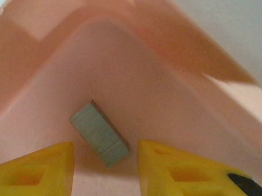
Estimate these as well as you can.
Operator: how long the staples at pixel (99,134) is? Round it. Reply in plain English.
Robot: Roughly 0.03 metres at its longest.
